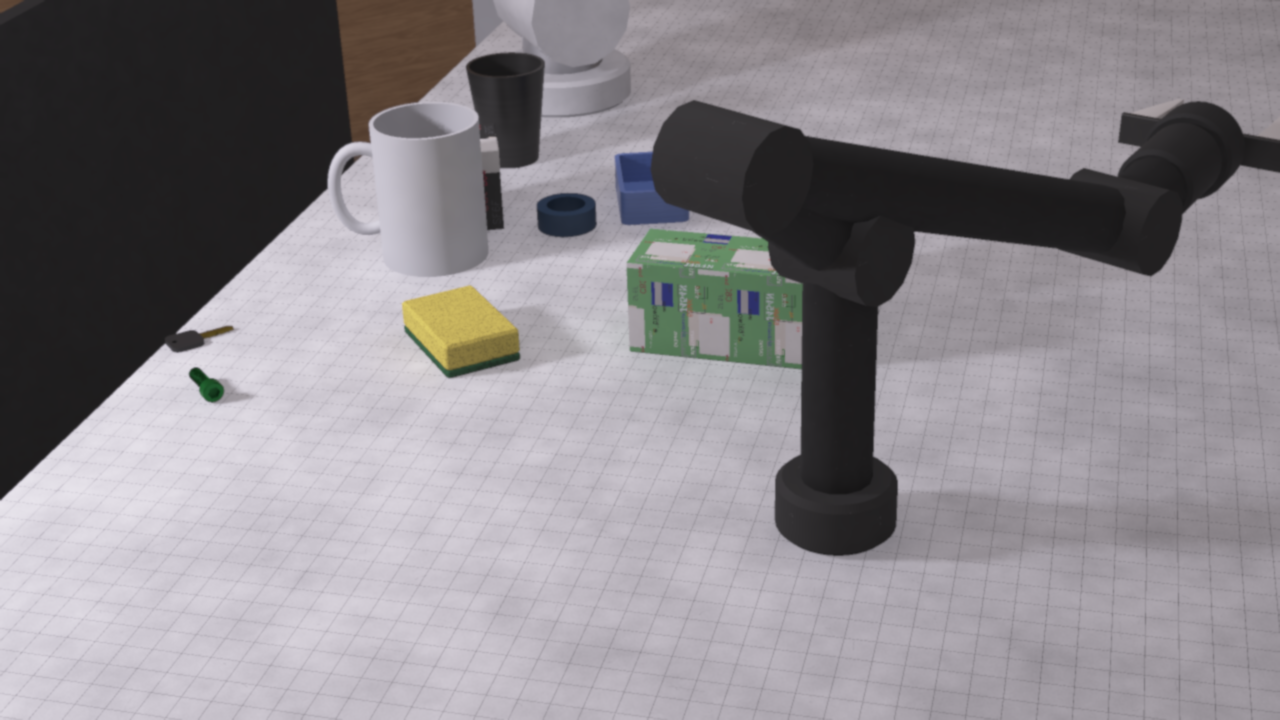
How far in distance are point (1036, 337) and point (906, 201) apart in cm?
36.1

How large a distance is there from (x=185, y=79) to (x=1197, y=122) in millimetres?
1112

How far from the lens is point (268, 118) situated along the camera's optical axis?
2.126 m

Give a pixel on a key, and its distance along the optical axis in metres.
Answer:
[193,338], 1.329 metres

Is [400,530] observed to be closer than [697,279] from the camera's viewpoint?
Yes

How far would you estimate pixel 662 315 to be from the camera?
1275mm

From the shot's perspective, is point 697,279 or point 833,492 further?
point 697,279

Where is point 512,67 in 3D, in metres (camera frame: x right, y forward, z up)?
(-0.114, 1.632, 0.262)

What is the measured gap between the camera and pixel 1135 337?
1.292m

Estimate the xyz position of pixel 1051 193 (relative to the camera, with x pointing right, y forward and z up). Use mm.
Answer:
(240, 1060, 97)

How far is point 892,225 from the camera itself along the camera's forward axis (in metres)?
0.979

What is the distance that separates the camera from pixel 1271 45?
185.6 centimetres

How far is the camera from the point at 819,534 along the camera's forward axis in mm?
1050

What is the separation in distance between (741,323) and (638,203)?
26.1 cm

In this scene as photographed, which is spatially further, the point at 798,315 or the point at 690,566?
the point at 798,315

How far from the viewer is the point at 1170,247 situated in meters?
1.140

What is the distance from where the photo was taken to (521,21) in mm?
1709

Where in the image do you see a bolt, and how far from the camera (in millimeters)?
(207, 385), 1241 millimeters

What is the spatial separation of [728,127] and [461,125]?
23.04 inches
